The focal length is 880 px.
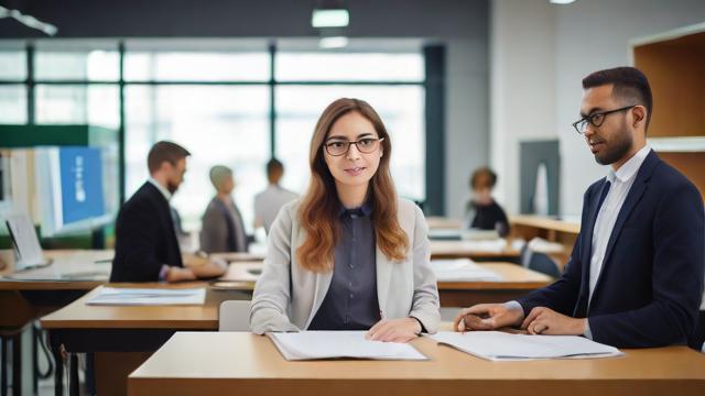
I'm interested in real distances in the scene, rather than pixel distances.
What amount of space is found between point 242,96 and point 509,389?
32.0 ft

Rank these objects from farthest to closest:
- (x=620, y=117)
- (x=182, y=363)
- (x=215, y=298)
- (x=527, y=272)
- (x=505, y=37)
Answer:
1. (x=505, y=37)
2. (x=527, y=272)
3. (x=215, y=298)
4. (x=620, y=117)
5. (x=182, y=363)

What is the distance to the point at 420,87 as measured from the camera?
11.6 m

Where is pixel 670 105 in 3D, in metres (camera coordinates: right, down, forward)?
(1.68, -0.49, 4.62)

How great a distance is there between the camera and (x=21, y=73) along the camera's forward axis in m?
11.1

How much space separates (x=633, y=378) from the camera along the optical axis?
1.94 m

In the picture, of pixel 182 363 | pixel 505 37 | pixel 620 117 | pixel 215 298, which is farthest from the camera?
pixel 505 37

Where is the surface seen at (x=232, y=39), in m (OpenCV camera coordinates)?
(-1.53, -2.04, 11.21)

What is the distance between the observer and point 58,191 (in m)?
6.12

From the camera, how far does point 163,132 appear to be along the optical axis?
11.4 meters

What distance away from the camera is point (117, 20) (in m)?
11.1

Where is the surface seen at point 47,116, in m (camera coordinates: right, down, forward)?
(-3.88, -1.05, 11.15)

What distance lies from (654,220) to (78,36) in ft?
32.7

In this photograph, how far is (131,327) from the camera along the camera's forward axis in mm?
3238

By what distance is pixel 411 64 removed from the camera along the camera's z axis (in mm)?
11562

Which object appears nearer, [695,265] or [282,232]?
[695,265]

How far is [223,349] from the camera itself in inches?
89.0

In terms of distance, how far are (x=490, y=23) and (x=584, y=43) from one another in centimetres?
232

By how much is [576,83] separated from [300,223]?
7.53 metres

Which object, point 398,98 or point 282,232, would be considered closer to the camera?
point 282,232

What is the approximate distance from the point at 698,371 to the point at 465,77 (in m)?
9.70

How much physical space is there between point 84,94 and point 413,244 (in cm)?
912

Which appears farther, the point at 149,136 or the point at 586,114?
the point at 149,136
